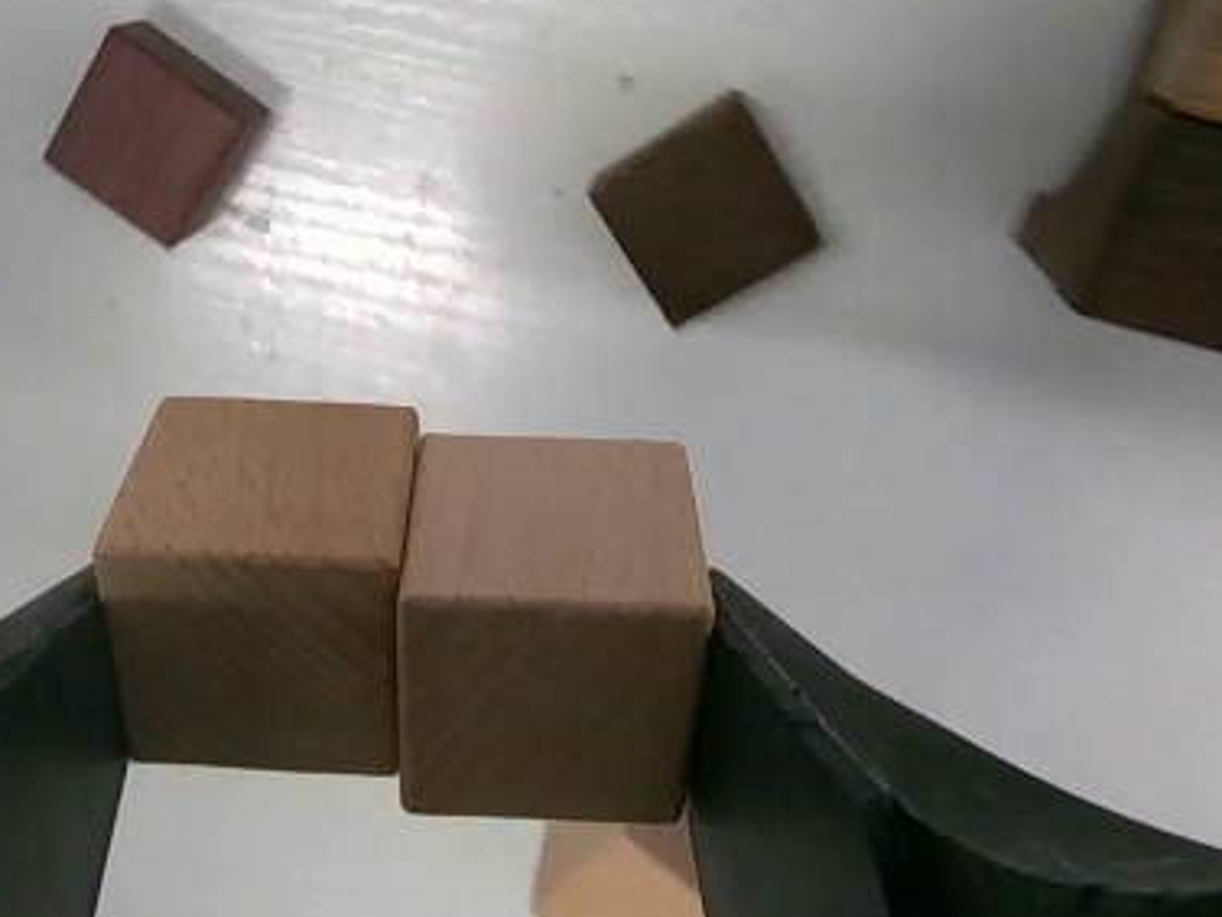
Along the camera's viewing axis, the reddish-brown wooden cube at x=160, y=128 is 228 mm out.
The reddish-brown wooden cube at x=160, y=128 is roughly 31 mm across.
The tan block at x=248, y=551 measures 30 mm across.
